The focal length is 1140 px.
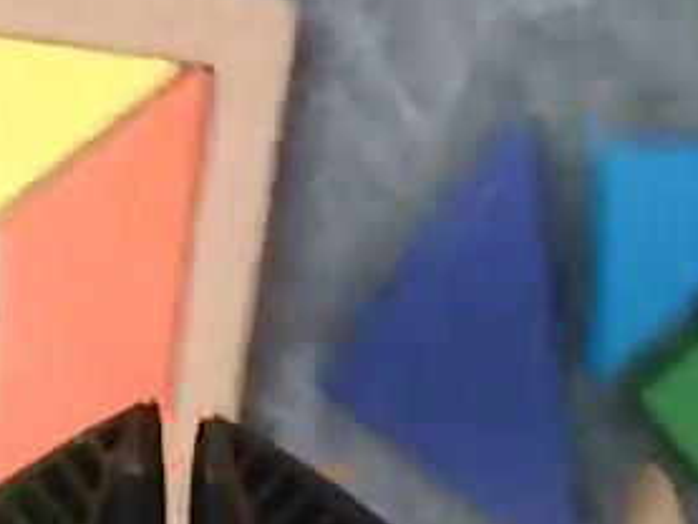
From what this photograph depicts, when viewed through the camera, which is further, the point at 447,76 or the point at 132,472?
the point at 447,76

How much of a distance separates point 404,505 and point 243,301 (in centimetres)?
4.3

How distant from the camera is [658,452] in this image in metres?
0.179

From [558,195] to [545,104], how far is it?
0.013m

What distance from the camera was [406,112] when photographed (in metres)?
0.166

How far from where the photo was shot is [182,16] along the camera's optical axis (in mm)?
151

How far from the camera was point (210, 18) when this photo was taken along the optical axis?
5.97 inches

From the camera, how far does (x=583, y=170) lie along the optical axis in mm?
170

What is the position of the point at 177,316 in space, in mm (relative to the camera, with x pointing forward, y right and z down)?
(158, -24, 8)

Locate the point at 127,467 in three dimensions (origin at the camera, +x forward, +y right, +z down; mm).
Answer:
(113, -22, 21)

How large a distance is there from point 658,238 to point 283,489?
0.240 ft

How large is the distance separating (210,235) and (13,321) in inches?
1.19

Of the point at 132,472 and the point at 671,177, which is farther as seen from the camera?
the point at 671,177

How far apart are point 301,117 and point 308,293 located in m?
0.026

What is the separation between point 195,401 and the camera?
0.159 meters

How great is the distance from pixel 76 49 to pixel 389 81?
4.5 cm

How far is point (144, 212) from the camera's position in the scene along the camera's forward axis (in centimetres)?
15.5

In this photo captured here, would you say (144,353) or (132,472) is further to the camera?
(144,353)

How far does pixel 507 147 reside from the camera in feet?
0.540

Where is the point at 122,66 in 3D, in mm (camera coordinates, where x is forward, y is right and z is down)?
(150, -30, -26)

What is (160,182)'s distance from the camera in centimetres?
15.4
